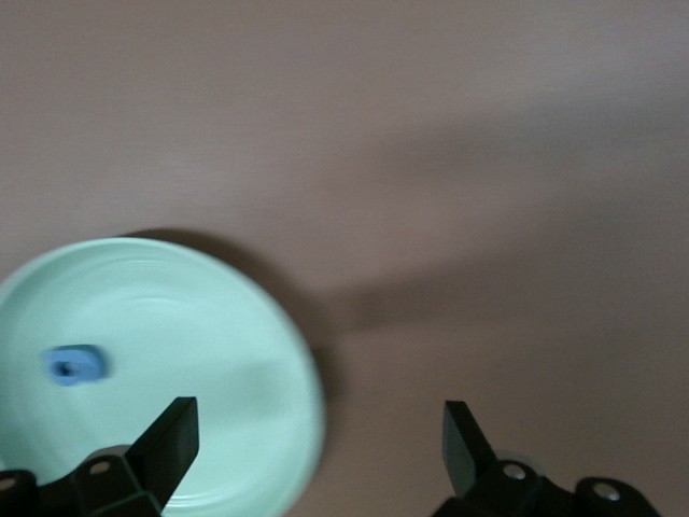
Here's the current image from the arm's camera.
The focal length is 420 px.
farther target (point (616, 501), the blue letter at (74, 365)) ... The blue letter at (74, 365).
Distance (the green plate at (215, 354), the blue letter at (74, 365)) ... 84mm.
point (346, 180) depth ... 232mm.
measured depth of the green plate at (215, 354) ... 249mm.
